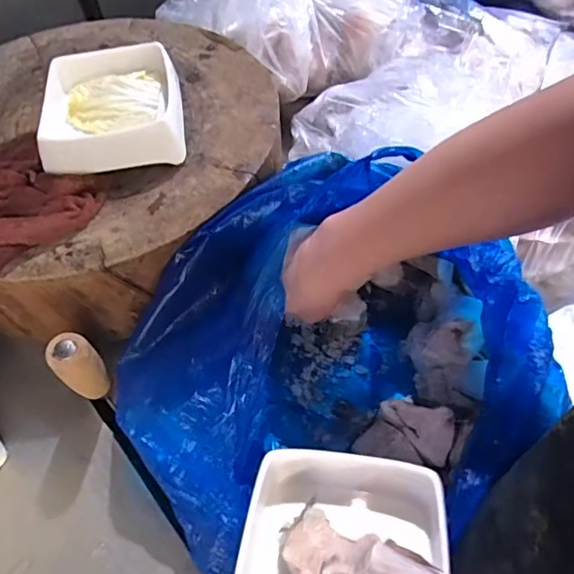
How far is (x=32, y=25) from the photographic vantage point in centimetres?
114.3

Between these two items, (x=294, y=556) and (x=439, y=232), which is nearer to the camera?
(x=294, y=556)

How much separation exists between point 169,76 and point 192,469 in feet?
1.280

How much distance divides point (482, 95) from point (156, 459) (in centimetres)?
40.8

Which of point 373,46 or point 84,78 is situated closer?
point 84,78

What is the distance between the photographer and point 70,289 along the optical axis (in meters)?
0.432

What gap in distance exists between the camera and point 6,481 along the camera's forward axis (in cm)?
43.4

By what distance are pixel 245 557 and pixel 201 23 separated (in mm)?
593

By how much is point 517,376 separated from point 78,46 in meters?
0.600

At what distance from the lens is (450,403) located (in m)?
0.420

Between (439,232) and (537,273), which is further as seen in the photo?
(537,273)

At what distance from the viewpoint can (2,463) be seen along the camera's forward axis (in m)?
0.438

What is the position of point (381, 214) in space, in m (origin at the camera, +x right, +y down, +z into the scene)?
(0.065, -0.050, 0.359)

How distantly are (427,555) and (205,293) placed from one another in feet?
0.868

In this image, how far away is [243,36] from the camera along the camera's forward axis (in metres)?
0.623

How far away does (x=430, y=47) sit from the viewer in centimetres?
67.9

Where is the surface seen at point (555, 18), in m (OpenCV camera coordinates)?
(0.377, -0.377, 0.727)

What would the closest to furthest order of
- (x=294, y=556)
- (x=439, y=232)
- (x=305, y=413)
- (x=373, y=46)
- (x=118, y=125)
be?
(x=294, y=556), (x=439, y=232), (x=305, y=413), (x=118, y=125), (x=373, y=46)

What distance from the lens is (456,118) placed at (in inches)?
17.85

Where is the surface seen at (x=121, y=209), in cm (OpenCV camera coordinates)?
(-14.7, -6.9, 46.1)

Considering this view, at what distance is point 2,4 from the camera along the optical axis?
3.620 ft

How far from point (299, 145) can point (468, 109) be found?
213mm

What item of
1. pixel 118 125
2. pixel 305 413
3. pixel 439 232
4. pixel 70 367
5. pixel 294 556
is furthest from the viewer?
pixel 118 125
